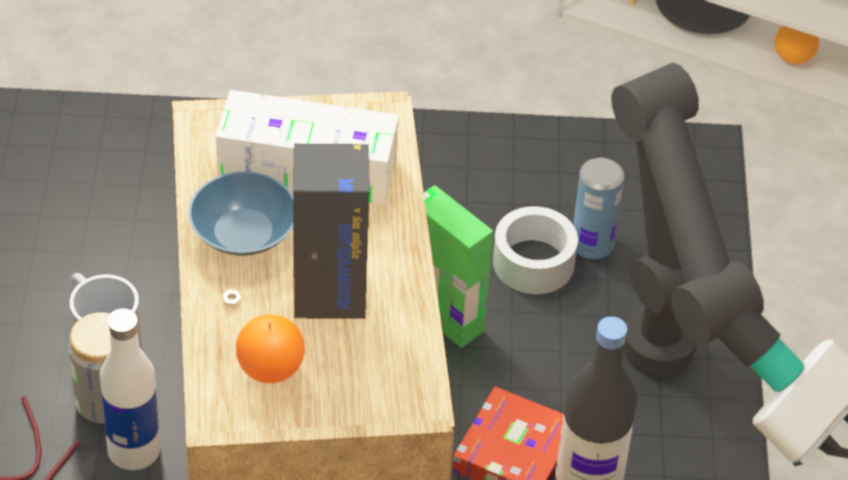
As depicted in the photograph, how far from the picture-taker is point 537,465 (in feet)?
8.746

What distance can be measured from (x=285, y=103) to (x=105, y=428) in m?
0.430

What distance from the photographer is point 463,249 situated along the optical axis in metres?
2.690

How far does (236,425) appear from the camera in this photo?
2.346 m

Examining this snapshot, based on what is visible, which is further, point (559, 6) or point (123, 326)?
point (559, 6)

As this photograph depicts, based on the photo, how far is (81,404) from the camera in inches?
106.36

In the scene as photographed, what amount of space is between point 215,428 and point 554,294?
2.159 ft

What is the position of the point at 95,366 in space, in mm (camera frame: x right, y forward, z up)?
(-368, 2638, -142)

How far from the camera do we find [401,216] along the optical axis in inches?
100.04

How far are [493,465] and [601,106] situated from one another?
144.4 centimetres

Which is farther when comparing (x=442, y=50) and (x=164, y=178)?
(x=442, y=50)

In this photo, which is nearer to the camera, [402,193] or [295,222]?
[295,222]

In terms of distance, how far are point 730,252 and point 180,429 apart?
0.726 meters

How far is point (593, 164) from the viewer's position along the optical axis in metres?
2.838

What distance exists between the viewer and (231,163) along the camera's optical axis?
2541 mm

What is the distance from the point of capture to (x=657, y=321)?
2.752 m

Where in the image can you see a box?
(458,265)

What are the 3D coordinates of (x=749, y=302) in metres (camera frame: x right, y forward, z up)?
(0.341, 2.468, -0.066)
